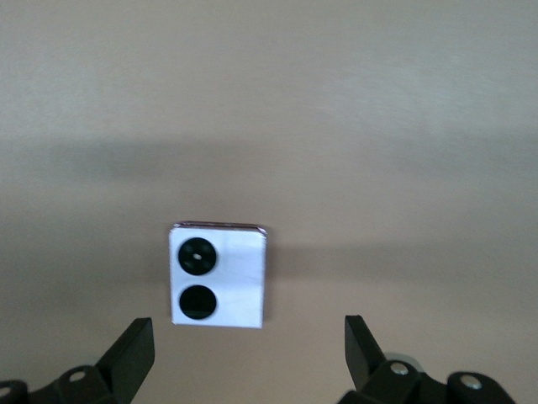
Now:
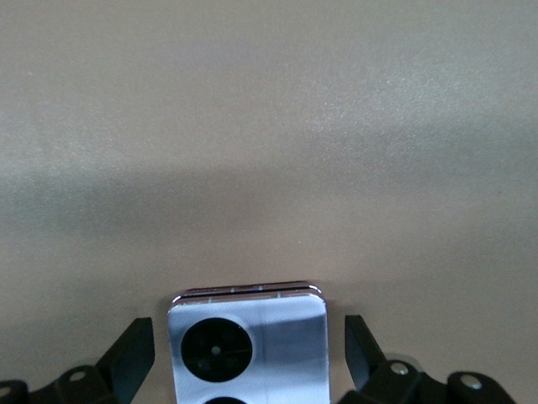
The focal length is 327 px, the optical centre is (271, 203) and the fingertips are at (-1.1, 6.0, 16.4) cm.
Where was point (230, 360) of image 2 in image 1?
[205, 263]
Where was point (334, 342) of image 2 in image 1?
[271, 265]
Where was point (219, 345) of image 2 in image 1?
[199, 254]
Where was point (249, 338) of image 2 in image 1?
[217, 252]
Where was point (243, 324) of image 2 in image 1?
[215, 244]
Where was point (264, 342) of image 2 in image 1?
[226, 256]
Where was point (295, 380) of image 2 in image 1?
[242, 281]
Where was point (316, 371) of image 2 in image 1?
[255, 278]
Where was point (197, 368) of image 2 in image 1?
[185, 265]
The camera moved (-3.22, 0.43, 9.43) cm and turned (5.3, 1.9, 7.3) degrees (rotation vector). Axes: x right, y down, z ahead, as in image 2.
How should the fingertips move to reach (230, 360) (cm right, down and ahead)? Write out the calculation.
In image 1: (205, 263)
Lens distortion: small
Corrected for the turn = (205, 263) rotated by (-5.3, -1.9, -7.3) degrees = (202, 304)
Shift in y = 304 − 360 = -56 px
Pixels from centre = 304 − 203 = 101 px
Depth = (focal length × move down − pixels from centre × move ahead) ÷ shift = (327 × 0.43 − 101 × 9.43) ÷ (-56) = (140.61 − 952.43) ÷ (-56) = -811.82 ÷ (-56) = 14.5 cm
Right of the camera = (x − centre x) × depth ÷ focal length = (230 − 271) × 14.5 ÷ 327 = -1.8 cm
Down from the camera = (y − centre y) × depth ÷ focal length = (360 − 203) × 14.5 ÷ 327 = 7.0 cm
Offset = (right, down, depth) − fingertips = (-1.8, 7.0, 14.5) − (-1.1, 6.0, 16.4) = (-0.7, 1.0, -1.9) cm
If I closed now, would that point be between the fingertips? yes
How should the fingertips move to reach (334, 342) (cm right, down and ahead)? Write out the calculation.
In image 1: (271, 265)
Lens distortion: small
Corrected for the turn = (271, 265) rotated by (-5.3, -1.9, -7.3) degrees = (270, 297)
Shift in x = 270 − 334 = -64 px
Pixels from centre = 270 − 271 = -1 px
Depth = (focal length × move right − pixels from centre × move ahead) ÷ shift = (327 × (-3.22) − (-1) × 9.43) ÷ (-64) = (-1052.94 − (-9.43)) ÷ (-64) = -1043.51 ÷ (-64) = 16.3 cm
Right of the camera = (x − centre x) × depth ÷ focal length = (334 − 271) × 16.3 ÷ 327 = 3.1 cm
Down from the camera = (y − centre y) × depth ÷ focal length = (342 − 203) × 16.3 ÷ 327 = 6.9 cm
Offset = (right, down, depth) − fingertips = (3.1, 6.9, 16.3) − (-1.1, 6.0, 16.4) = (4.2, 0.9, -0.1) cm
If I closed now, would that point be between the fingertips? maybe
